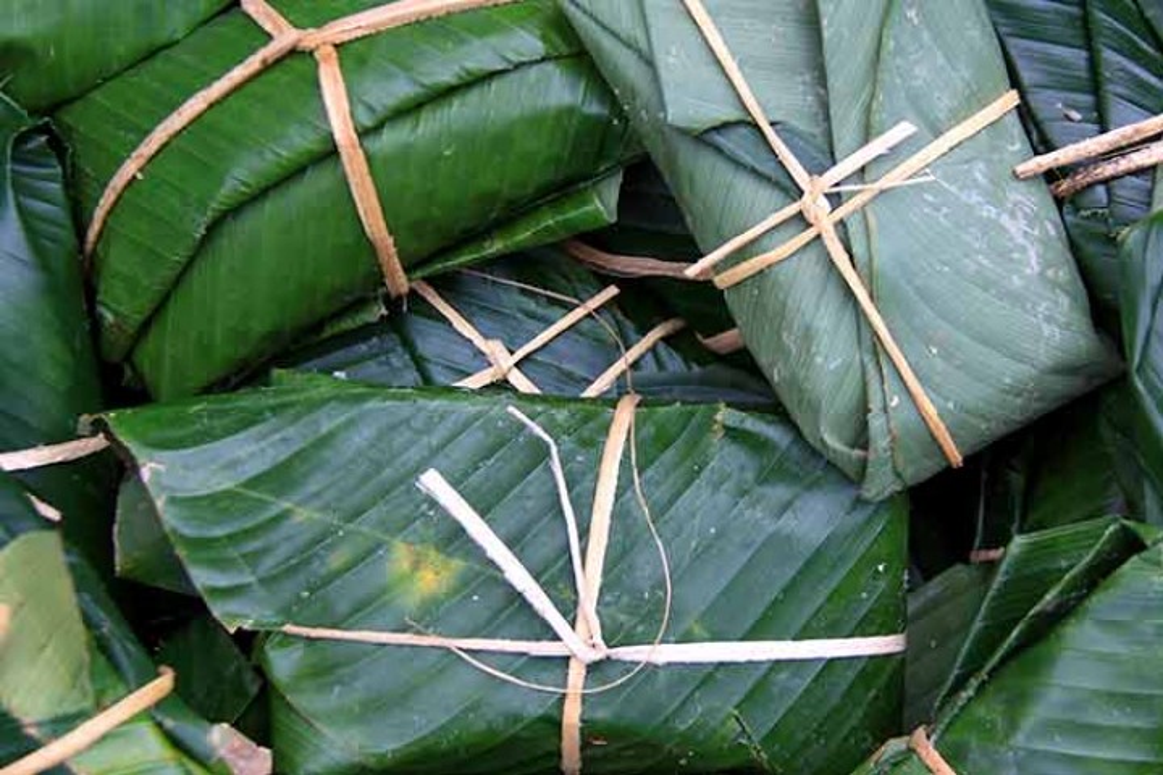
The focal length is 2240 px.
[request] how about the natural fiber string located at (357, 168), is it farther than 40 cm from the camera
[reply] Yes
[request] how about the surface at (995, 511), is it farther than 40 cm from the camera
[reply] Yes
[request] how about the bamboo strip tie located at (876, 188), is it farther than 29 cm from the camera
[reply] Yes
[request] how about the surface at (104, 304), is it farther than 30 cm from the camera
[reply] Yes
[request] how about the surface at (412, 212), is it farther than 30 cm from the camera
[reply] Yes
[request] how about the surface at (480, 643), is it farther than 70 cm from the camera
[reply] No
